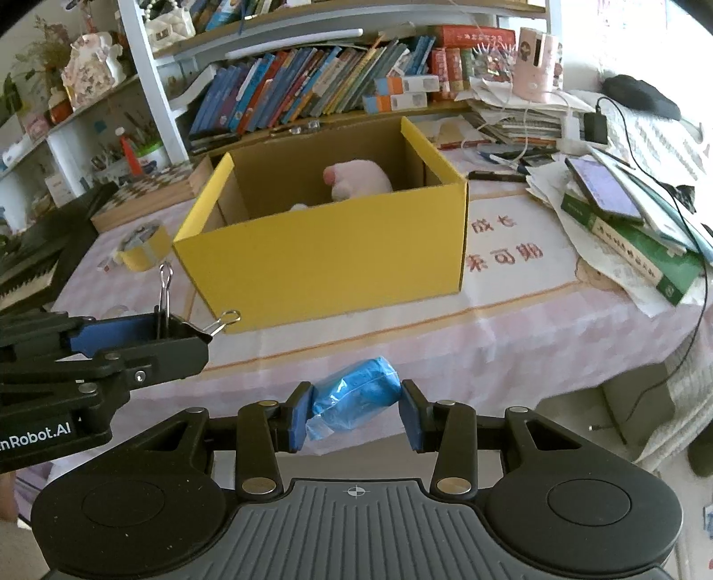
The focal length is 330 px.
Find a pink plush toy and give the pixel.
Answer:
[359,179]

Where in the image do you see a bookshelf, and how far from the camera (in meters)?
[312,94], 0.667 meters

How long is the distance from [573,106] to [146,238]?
2.679ft

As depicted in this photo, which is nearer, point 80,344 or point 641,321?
point 80,344

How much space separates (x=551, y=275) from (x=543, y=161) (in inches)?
11.91

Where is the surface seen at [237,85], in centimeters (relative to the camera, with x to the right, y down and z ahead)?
(-28.4, -52.3, 61.9)

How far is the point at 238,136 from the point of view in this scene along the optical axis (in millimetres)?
683

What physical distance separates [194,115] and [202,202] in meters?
0.591

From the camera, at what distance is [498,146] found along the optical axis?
0.530 metres

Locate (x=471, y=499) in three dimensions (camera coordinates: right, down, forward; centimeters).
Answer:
(2.0, 3.5, 5.1)

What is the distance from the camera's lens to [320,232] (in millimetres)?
245

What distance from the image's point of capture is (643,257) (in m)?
0.278

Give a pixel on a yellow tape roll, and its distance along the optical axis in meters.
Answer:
(143, 250), 0.411 meters

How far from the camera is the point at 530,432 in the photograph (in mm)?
73

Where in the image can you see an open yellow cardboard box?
(330, 259)

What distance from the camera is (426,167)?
31.5 centimetres

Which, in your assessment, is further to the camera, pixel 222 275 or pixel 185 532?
pixel 222 275

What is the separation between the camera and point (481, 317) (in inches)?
11.45

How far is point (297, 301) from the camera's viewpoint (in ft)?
0.968

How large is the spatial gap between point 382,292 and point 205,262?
15.6 centimetres

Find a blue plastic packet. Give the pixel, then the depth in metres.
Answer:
(357, 397), 0.133 metres

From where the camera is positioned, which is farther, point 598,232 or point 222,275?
point 598,232
